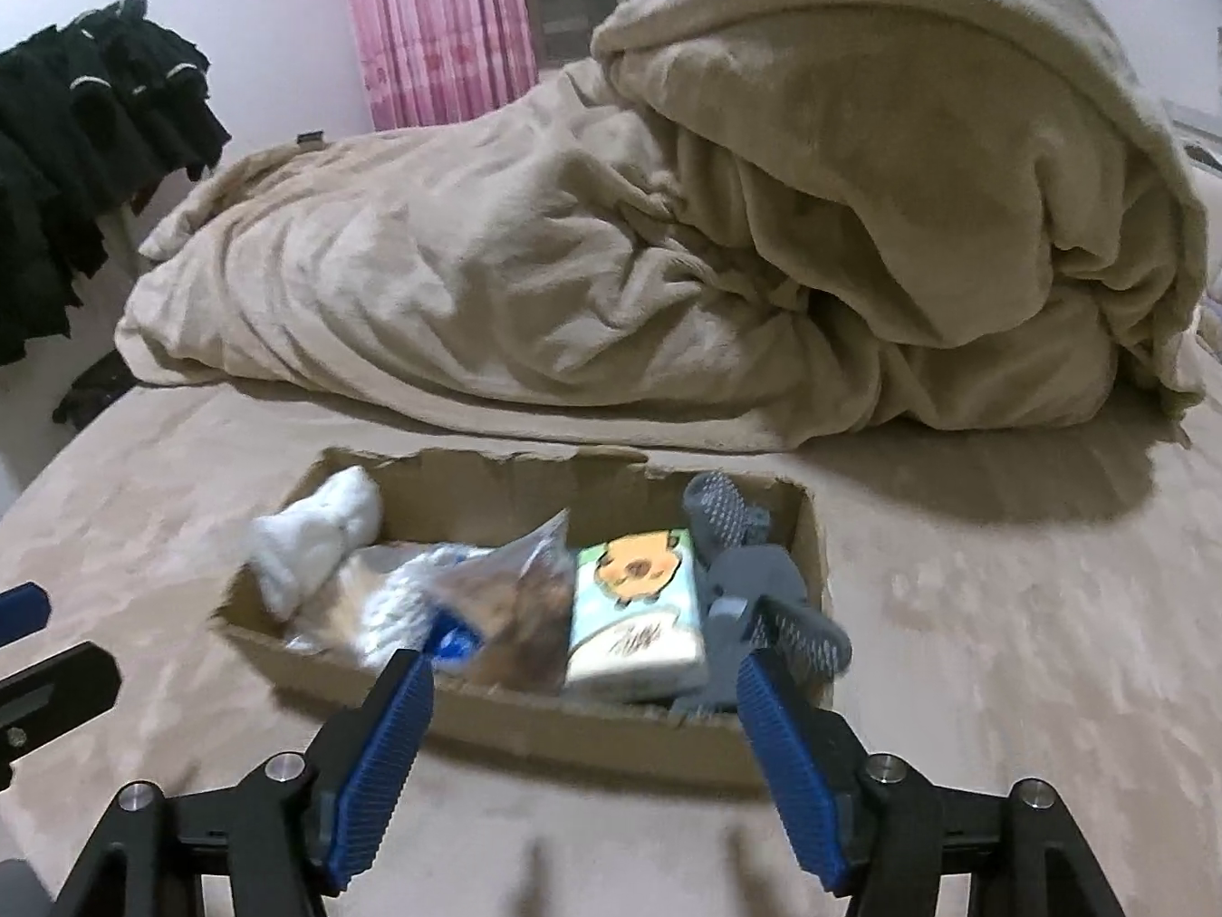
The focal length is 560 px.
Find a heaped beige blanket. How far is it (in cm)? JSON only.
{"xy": [862, 171], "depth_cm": 20.6}
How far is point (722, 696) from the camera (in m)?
0.175
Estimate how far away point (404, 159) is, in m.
0.544
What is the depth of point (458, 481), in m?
0.280
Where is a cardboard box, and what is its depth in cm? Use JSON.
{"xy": [439, 494], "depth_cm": 28.7}
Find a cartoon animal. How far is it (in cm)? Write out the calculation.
Pixel: (636, 567)
Edges: (595, 578), (681, 559)
Apparent size = √((681 - 595)² + (578 - 559)²) = 88 px
Actual size ≈ 3.3 cm
Distance from the camera = focal length · actual size / apparent size = 560 · 3.3 / 88 = 21.0 cm
